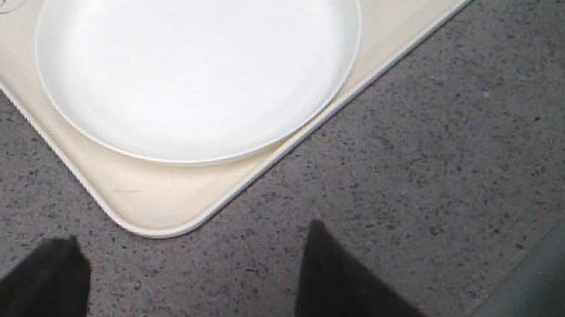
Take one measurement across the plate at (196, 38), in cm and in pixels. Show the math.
Real size ≈ 18.2 cm
Edge pixels: (36, 36), (359, 36)
Apparent size = 359 − 36 = 323 px
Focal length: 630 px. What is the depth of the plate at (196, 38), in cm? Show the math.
Distance from the camera = focal length × real size ÷ apparent size = 630 × 18.2 ÷ 323 = 35.5 cm
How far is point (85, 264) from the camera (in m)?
0.119
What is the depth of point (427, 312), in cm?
28.2
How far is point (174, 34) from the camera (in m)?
0.375
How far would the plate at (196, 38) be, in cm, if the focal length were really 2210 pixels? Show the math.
Distance from the camera = focal length × real size ÷ apparent size = 2210 × 18.2 ÷ 323 = 124.5 cm
